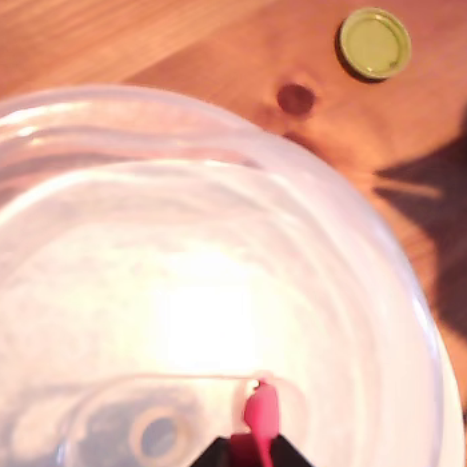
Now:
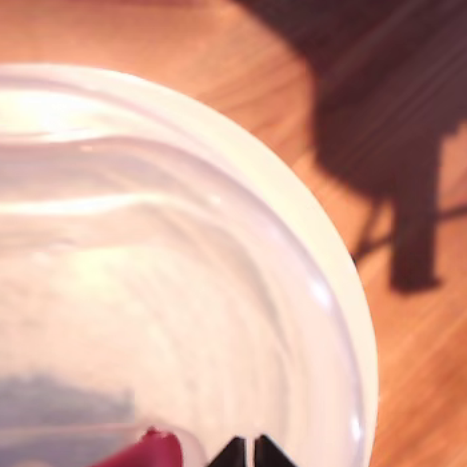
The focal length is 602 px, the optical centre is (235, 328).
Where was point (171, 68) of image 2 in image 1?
hidden
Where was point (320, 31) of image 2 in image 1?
[446, 221]
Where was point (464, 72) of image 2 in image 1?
out of view
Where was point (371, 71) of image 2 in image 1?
out of view
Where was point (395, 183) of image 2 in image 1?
out of view
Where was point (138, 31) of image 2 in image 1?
hidden
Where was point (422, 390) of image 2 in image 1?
out of view
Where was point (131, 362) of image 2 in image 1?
out of view
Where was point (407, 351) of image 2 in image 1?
out of view
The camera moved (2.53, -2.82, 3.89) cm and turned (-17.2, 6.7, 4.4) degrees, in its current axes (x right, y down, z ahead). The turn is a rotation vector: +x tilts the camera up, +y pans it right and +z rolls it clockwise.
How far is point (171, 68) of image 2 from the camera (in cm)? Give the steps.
In image 1: hidden, so can't triangulate
Depth by eye ≈ 18.3 cm
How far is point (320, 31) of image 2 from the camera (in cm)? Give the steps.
In image 1: (446, 221)
Lens distortion: small
Corrected for the turn = (446, 221) rotated by (17.2, -6.7, -4.4) degrees = (371, 10)
Disparity in x = 371 - 320 = 51 px
Pixels from centre = 371 - 235 = 136 px
Depth = (focal length × move right - pixels from centre × move ahead) / disparity = (602 × 2.53 - 136 × 3.89) / 51 = (1523.06 - 529.04) / 51 = 994.02 / 51 = 19.5 cm
